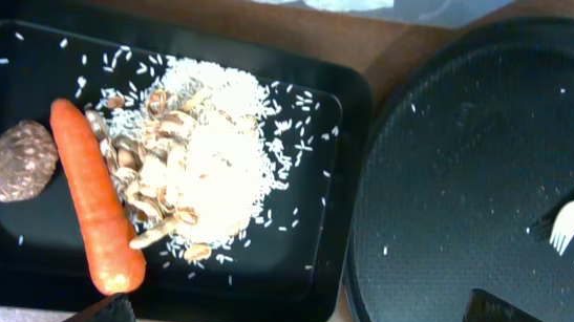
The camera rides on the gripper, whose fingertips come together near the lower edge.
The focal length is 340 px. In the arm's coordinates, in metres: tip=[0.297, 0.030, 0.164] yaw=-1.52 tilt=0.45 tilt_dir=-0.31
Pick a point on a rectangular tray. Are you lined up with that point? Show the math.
Rectangular tray: pixel (28, 252)
Going straight down, the gripper lands at: (262, 225)
Gap right in the image ~ -0.162 m
Gap up in the image ~ -0.018 m
Image right, in the arm's axes = (cos(yaw), sin(yaw)) = (cos(-1.52), sin(-1.52)) = (0.051, -0.999)
Image up, in the arm's axes = (-sin(yaw), cos(yaw)) = (0.999, 0.051)
Move = gap right * image right + gap up * image up = -0.162 * (0.051, -0.999) + (-0.018) * (0.999, 0.051) = (-0.026, 0.161) m
Goal = tip + move = (0.297, 0.030) + (-0.026, 0.161) = (0.271, 0.191) m
Distance to move = sqrt((-0.026)**2 + 0.161**2) = 0.163 m
Lined up (within 0.02 m)? 0.163 >= 0.02, so no
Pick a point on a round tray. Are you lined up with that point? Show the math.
Round tray: pixel (459, 126)
Going straight down, the gripper lands at: (262, 225)
Gap right in the image ~ 0.166 m
Gap up in the image ~ 0.083 m
Image right, in the arm's axes = (cos(yaw), sin(yaw)) = (cos(-1.52), sin(-1.52)) = (0.051, -0.999)
Image up, in the arm's axes = (-sin(yaw), cos(yaw)) = (0.999, 0.051)
Move = gap right * image right + gap up * image up = 0.166 * (0.051, -0.999) + 0.083 * (0.999, 0.051) = (0.091, -0.162) m
Goal = tip + move = (0.297, 0.030) + (0.091, -0.162) = (0.388, -0.132) m
Distance to move = sqrt(0.091**2 + (-0.162)**2) = 0.186 m
Lined up (within 0.02 m)? 0.186 >= 0.02, so no
